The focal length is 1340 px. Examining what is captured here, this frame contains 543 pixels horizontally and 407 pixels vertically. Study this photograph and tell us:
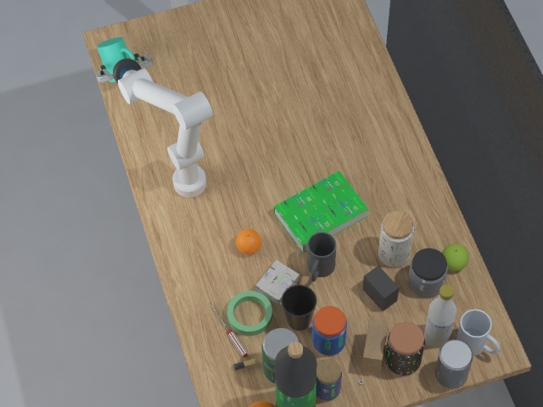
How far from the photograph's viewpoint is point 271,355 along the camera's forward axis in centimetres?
290.5

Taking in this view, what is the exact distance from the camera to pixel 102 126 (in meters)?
4.264

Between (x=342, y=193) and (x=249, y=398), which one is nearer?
(x=249, y=398)

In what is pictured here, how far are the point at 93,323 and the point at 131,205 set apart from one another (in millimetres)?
407

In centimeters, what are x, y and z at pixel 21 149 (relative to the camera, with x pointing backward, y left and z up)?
(-422.6, 78.5, 16.9)

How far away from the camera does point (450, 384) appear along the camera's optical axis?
2977 millimetres

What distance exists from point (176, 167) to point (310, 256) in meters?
0.387

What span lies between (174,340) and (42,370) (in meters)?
0.384

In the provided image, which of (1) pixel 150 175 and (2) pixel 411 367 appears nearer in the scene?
(2) pixel 411 367

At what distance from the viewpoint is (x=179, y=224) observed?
322.5 cm

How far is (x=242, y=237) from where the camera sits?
314.3 centimetres

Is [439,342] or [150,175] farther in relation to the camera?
[150,175]

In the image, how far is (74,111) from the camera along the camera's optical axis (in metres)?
4.295

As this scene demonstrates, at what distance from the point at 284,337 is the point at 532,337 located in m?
0.817

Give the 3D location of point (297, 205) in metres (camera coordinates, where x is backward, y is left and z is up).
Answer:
(-3.206, -0.062, -0.005)

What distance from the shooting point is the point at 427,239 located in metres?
3.192

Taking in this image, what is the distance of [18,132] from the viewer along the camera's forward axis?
13.970 ft

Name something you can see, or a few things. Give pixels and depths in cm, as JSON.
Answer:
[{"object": "screwdriver", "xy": [233, 337], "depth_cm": 305.8}, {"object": "book", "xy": [321, 209], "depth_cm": 319.9}]
